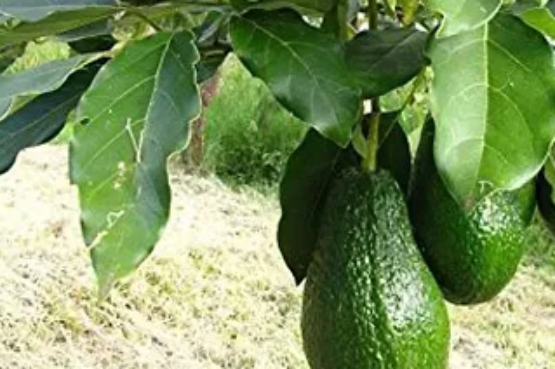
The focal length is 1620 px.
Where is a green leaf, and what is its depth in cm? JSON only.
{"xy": [133, 148], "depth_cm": 72.1}
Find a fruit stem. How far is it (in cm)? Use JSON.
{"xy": [373, 143], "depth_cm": 85.6}
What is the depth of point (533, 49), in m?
0.712
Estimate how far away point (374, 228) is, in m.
0.823
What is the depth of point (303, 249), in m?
0.887
